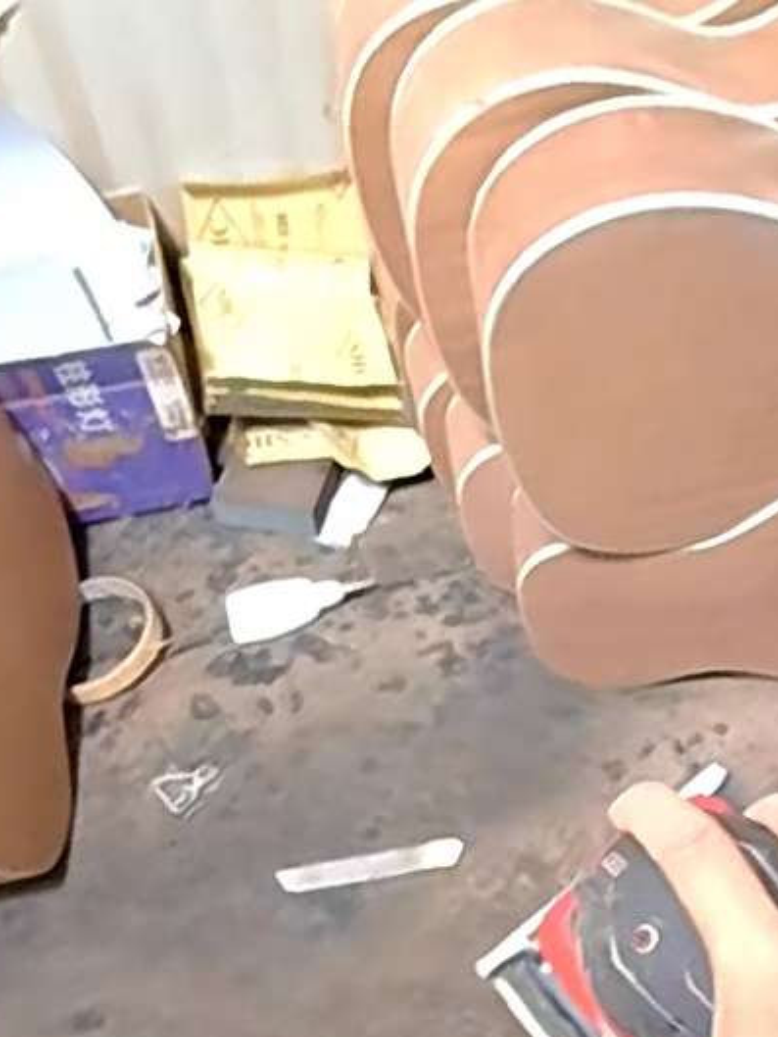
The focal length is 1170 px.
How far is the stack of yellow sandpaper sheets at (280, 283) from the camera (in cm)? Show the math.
Opposite edges: (292, 177), (292, 419)
True span ≈ 16.5 cm
Span in the image = 419 - 177 = 242 px
Distance = focal length × true span / span in the image = 1170 × 16.5 / 242 = 79.8 cm
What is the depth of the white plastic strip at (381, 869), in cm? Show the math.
Opposite edges: (279, 885), (464, 849)
True span ≈ 10.7 cm
Span in the image = √((464 - 279)² + (885 - 849)²) = 188 px
Distance = focal length × true span / span in the image = 1170 × 10.7 / 188 = 66.6 cm
